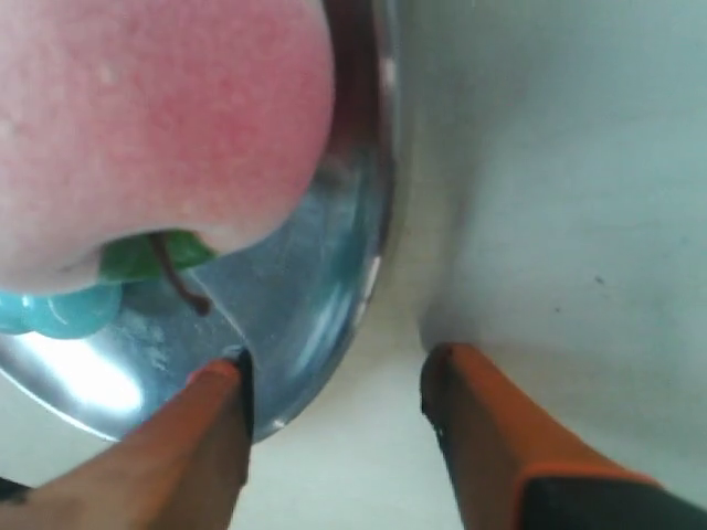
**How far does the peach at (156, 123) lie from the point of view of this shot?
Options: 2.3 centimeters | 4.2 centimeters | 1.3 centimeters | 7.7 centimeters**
7.7 centimeters

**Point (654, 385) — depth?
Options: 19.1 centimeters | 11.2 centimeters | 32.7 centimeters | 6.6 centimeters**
11.2 centimeters

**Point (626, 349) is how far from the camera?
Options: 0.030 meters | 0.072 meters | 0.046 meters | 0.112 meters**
0.112 meters

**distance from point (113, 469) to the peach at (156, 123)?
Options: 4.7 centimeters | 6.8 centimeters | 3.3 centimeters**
4.7 centimeters

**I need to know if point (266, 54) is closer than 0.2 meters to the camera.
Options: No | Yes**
Yes

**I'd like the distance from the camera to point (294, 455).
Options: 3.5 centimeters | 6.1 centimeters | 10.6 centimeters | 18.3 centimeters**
18.3 centimeters

